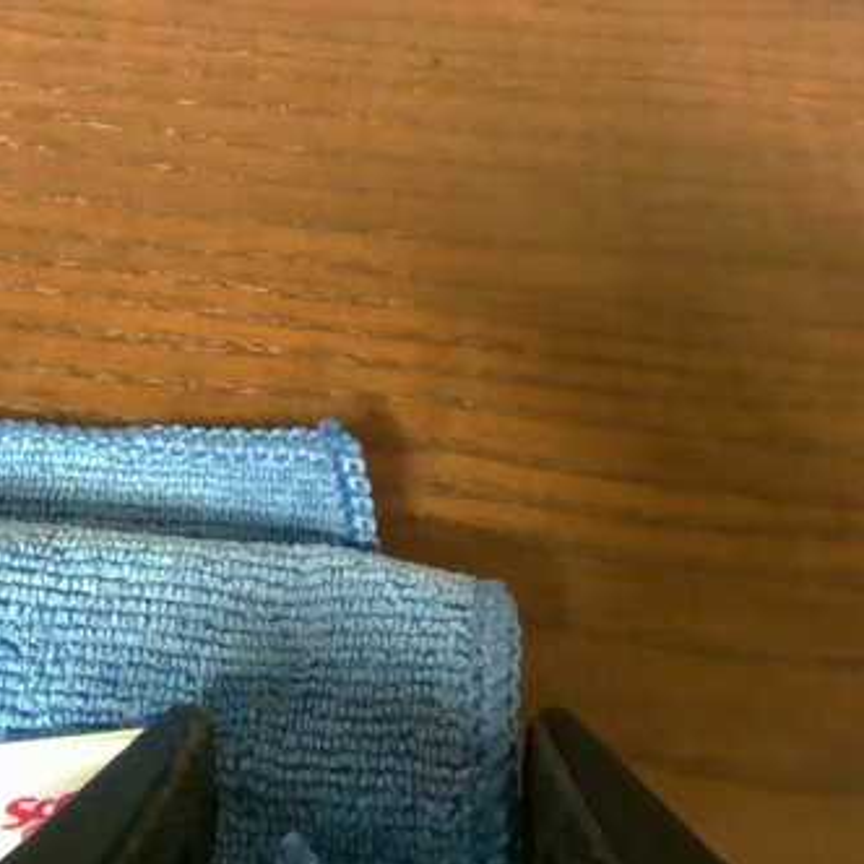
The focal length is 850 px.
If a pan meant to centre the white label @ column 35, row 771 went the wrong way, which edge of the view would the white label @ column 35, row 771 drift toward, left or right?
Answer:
Left
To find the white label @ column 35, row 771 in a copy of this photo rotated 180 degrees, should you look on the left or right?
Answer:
Right
